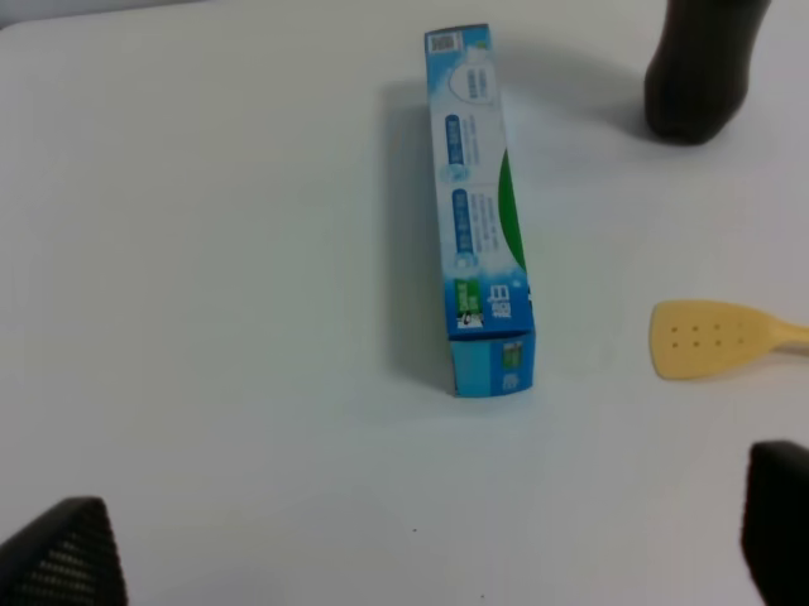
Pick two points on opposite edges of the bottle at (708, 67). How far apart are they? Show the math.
Actual size ≈ 5.7 cm
Opposite edges: (656, 54), (747, 77)
Size in the image = √((747 − 656)² + (77 − 54)²) = 94 px
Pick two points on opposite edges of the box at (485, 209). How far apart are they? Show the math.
Actual size ≈ 4.1 cm
Opposite edges: (438, 215), (515, 206)
Size in the image = √((515 − 438)² + (215 − 206)²) = 78 px
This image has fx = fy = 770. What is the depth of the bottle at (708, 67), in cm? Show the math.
Depth = focal length × actual size ÷ size in the image = 770 × 5.7 ÷ 94 = 46.7 cm
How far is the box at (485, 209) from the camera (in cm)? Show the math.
Depth = focal length × actual size ÷ size in the image = 770 × 4.1 ÷ 78 = 40.5 cm
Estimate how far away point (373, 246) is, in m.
0.498
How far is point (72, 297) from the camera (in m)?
0.496
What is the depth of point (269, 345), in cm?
45.6
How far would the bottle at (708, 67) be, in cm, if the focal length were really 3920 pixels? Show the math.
Depth = focal length × actual size ÷ size in the image = 3920 × 5.7 ÷ 94 = 237.7 cm
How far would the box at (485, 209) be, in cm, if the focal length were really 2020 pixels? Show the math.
Depth = focal length × actual size ÷ size in the image = 2020 × 4.1 ÷ 78 = 106.2 cm
